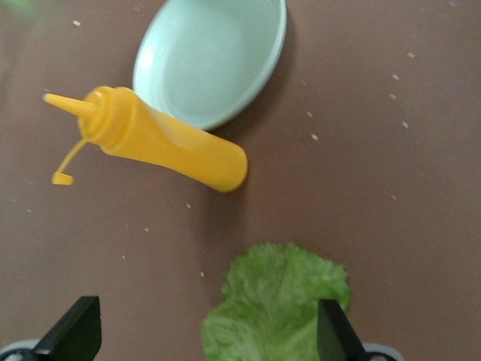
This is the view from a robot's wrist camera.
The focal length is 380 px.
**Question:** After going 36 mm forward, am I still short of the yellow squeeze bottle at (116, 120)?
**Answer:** Yes.

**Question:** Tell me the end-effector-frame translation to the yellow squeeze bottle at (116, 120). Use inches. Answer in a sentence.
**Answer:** It's 2.5 in to the left, 3.2 in up and 3.1 in forward.

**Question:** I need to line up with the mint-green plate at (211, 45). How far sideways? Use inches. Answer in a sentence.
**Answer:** Relative to the jaws, the side-to-side position of the mint-green plate at (211, 45) is 0.6 in to the left.

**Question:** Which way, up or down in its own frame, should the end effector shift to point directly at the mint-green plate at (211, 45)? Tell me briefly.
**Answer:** Go up.

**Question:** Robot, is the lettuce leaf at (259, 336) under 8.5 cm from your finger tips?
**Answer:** No.

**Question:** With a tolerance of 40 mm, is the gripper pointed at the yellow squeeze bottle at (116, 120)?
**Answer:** No.

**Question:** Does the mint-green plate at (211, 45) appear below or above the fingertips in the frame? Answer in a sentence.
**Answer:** In the frame, the mint-green plate at (211, 45) is above the fingertips.

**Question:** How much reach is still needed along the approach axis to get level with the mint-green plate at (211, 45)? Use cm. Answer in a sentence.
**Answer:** Measured along the approach axis, the fingertips are short of the mint-green plate at (211, 45) by 27.1 cm.

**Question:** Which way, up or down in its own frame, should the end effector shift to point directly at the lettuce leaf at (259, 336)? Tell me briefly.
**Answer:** Shift down.

